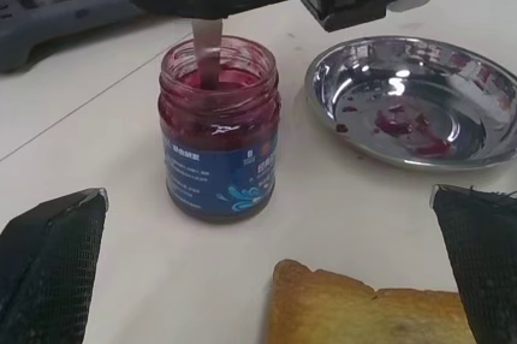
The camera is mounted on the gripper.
Would the lens need a longer focus distance for the jam jar than for the grey controller? no
A robot must accept the correct claim about distance to the camera. Which does it accept: the grey controller is nearer or the jam jar is nearer? the jam jar is nearer
Rotating the picture 90 degrees counterclockwise, which would sit farther left, the grey controller or the jam jar? the grey controller
If the grey controller and the jam jar swapped places, which way would the jam jar have to move across the image, right or left? left
If y counts upward from the bottom of the image, does max(y of the jam jar, y of the grey controller) equal the y of the jam jar? no
If a plate must go to the left of both the jam jar and the grey controller in the image, which one must it go beside, the jam jar or the grey controller? the grey controller
